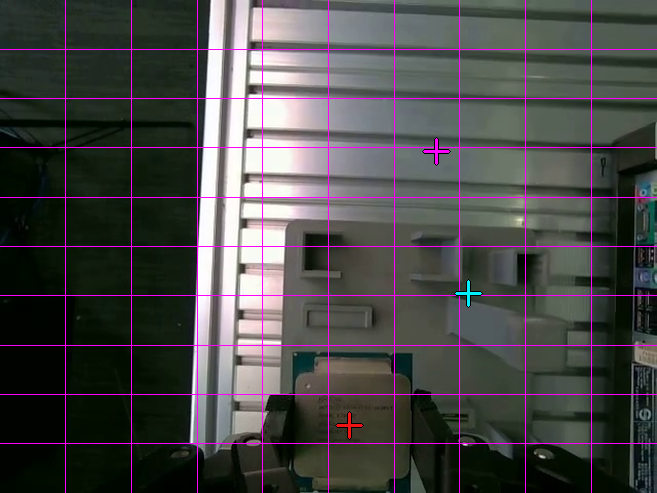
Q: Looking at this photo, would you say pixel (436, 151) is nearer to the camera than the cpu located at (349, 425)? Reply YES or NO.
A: NO
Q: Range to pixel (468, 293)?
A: 35.1 cm
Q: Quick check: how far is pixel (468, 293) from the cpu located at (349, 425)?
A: 23.5 cm
